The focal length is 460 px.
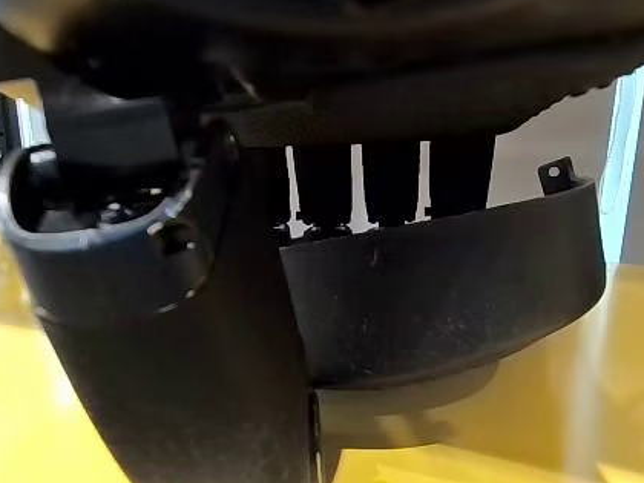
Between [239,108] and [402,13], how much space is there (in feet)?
0.078

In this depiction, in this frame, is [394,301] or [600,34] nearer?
[600,34]

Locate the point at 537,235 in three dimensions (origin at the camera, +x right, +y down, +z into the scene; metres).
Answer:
(0.049, -0.001, 0.104)

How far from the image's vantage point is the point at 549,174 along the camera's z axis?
153 mm

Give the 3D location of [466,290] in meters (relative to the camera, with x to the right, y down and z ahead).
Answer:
(0.032, 0.011, 0.100)

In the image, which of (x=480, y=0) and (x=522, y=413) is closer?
(x=480, y=0)

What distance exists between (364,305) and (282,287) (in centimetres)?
3.8

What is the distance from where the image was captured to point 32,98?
60mm

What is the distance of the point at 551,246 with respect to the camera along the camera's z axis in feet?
0.346

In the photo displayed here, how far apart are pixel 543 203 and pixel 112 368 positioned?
0.307 ft

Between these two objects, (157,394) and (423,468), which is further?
(423,468)

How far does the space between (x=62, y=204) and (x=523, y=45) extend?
59 millimetres

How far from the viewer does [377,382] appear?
0.326 ft

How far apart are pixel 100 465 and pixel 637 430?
6.44 inches

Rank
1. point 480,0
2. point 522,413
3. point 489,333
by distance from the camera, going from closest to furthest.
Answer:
1. point 480,0
2. point 489,333
3. point 522,413

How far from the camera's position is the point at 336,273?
4.00 inches

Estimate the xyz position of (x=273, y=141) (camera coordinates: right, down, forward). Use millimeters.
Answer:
(-8, -16, 76)

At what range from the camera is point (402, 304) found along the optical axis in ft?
0.327

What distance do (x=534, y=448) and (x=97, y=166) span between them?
0.131 m

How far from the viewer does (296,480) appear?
0.236 ft

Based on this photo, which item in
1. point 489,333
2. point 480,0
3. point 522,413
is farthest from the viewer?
point 522,413

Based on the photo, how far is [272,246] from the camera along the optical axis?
64mm

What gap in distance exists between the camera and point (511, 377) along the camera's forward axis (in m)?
0.168
